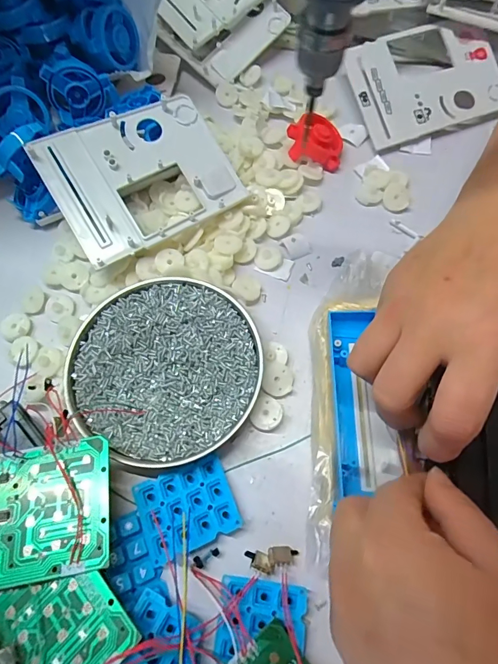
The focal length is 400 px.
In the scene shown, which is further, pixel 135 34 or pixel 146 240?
pixel 135 34

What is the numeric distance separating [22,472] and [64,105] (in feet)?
1.038

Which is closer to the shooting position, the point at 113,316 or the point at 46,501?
the point at 46,501

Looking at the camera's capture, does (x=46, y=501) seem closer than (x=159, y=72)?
Yes

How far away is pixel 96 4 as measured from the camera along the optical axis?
1.188ft

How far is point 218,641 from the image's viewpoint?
0.763 feet

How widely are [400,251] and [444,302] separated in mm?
165

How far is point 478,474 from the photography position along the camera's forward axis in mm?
208

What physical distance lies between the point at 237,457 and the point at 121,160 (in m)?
0.254

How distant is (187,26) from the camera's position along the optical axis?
427 millimetres

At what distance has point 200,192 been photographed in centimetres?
34.2

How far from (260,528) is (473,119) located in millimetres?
412

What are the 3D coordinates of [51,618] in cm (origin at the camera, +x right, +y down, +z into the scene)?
(-10.0, 14.6, 20.6)

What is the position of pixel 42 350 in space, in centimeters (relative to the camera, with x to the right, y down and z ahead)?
(-15.8, 1.5, 31.0)

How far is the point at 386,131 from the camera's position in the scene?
38.5 cm

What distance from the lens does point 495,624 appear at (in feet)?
0.419

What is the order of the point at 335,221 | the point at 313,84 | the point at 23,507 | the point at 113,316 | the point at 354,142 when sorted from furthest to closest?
1. the point at 354,142
2. the point at 335,221
3. the point at 113,316
4. the point at 23,507
5. the point at 313,84

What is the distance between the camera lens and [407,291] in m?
0.204

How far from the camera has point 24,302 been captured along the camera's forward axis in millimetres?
332

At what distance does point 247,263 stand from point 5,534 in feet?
0.807

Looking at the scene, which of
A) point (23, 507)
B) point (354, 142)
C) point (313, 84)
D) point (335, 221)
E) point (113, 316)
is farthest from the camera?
point (354, 142)

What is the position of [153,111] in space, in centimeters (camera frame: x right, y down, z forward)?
(-8.2, -18.9, 34.6)

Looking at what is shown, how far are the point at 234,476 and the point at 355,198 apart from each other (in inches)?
10.26
